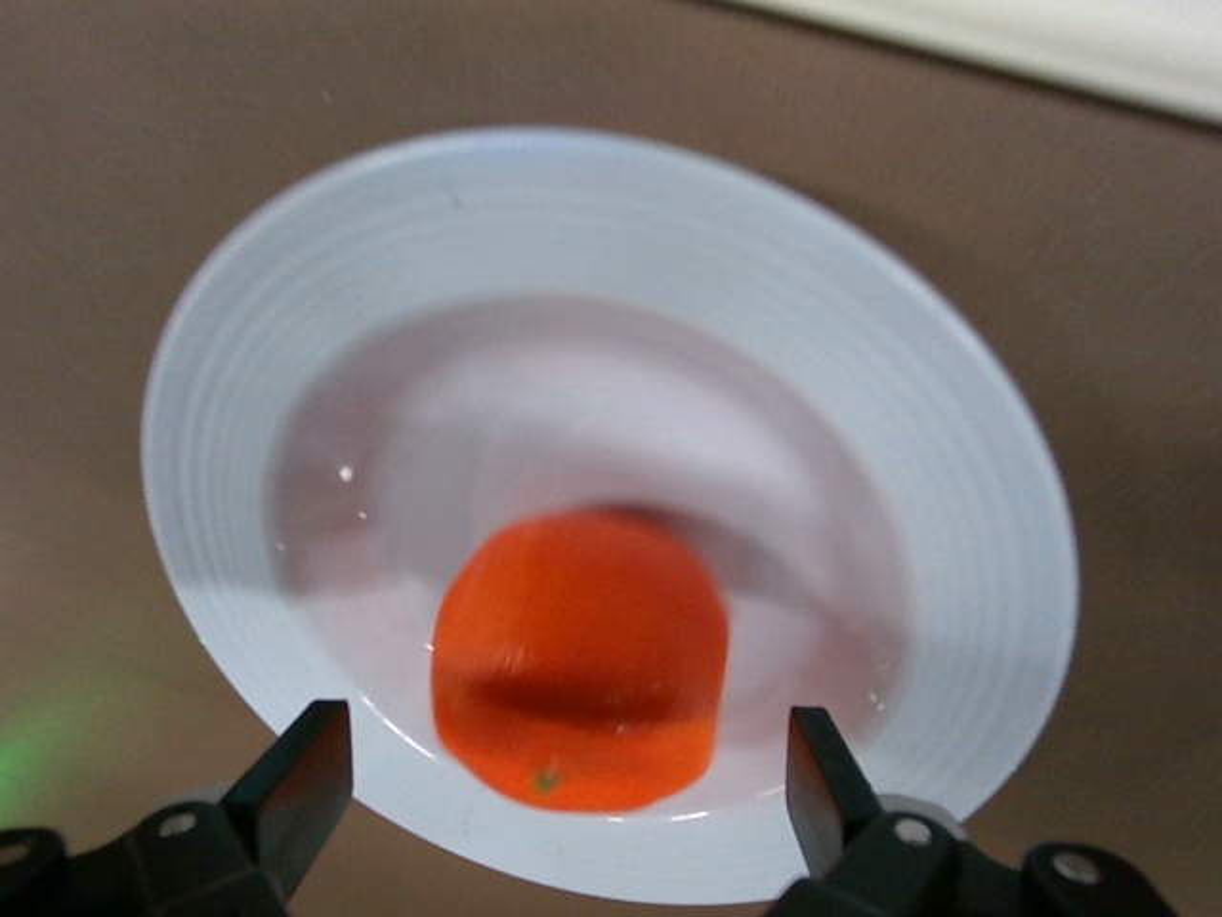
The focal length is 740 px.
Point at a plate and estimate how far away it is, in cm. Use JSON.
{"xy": [611, 287], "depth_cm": 14.0}
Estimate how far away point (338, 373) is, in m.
0.16
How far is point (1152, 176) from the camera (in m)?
0.13
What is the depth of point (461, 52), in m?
0.15
